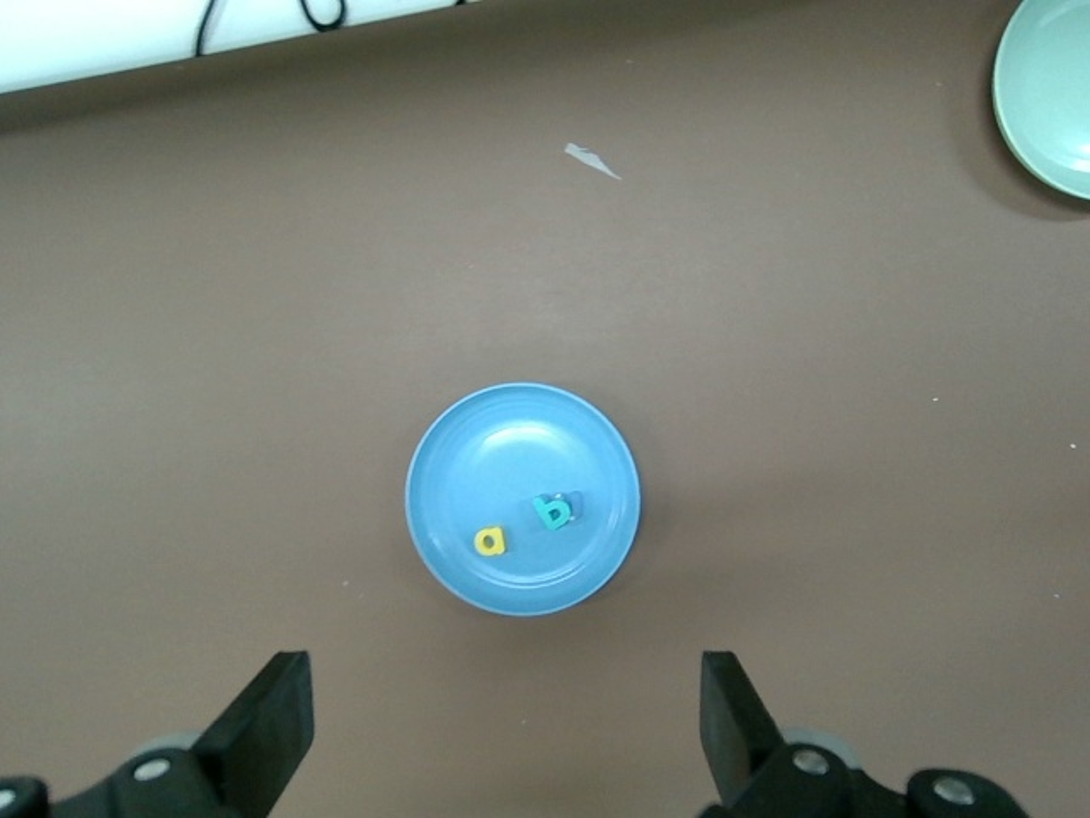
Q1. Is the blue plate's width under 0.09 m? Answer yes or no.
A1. No

